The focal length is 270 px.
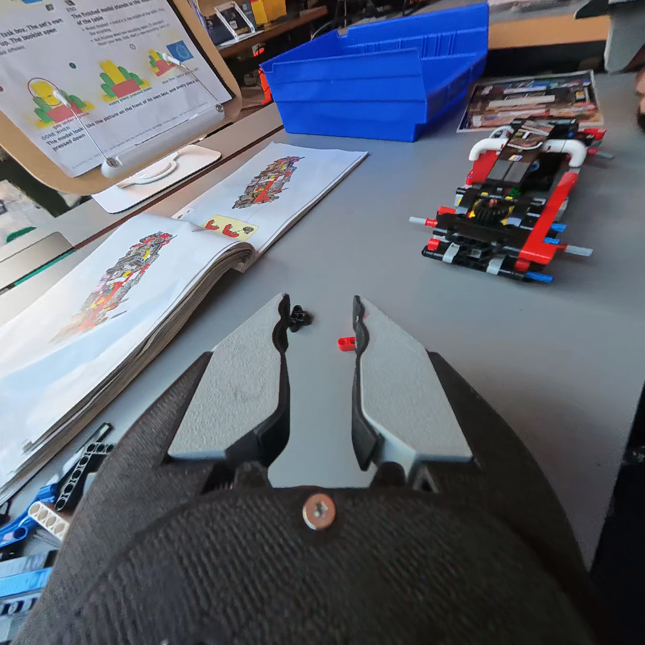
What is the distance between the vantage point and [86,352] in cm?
22.5

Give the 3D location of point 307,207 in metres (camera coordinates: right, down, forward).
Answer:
(-0.019, -0.140, 0.329)

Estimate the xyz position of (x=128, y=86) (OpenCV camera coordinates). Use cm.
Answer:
(-26.9, -32.7, 37.6)

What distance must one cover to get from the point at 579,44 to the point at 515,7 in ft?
0.430

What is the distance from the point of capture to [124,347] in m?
0.216

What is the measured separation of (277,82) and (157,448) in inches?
22.64

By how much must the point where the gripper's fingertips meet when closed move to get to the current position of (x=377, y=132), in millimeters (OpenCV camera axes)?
(84, -275, 260)

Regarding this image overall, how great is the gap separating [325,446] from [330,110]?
492 millimetres

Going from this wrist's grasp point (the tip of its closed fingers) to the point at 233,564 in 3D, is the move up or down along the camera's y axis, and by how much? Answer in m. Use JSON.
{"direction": "down", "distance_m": 0.054}

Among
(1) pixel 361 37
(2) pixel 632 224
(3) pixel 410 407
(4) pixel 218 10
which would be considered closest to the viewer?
(3) pixel 410 407

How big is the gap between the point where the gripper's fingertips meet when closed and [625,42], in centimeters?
39.5

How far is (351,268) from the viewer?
25.6cm

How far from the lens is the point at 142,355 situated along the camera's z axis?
0.733 feet

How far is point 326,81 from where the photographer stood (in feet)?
1.306

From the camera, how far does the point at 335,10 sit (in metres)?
2.445

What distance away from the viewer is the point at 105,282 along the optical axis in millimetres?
287

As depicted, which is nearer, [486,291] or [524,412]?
[524,412]

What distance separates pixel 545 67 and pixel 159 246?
676 mm

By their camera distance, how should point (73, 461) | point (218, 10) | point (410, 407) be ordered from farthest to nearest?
1. point (218, 10)
2. point (73, 461)
3. point (410, 407)

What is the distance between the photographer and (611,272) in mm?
199

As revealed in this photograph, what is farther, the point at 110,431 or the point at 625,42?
the point at 625,42

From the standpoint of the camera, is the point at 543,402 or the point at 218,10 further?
the point at 218,10

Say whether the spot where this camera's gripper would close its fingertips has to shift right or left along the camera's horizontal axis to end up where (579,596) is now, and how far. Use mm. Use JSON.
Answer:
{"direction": "right", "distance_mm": 41}

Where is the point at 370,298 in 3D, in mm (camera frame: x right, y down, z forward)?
(41, -20, 230)

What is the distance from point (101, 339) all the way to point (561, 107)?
611 mm

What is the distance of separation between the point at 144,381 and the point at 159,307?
62 mm

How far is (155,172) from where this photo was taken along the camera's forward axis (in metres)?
0.504
